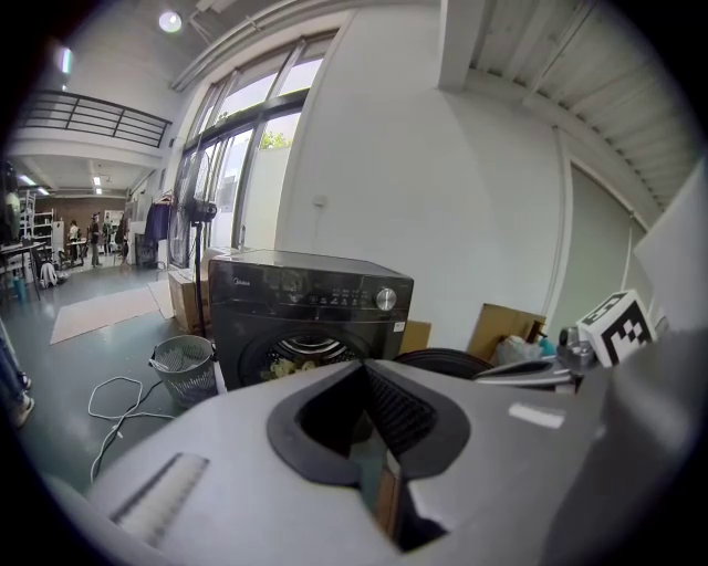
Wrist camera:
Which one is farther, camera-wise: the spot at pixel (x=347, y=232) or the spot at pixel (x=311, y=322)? the spot at pixel (x=347, y=232)
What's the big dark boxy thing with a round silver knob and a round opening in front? It's a front-loading washing machine.
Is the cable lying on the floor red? No, it's white.
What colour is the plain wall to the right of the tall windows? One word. White
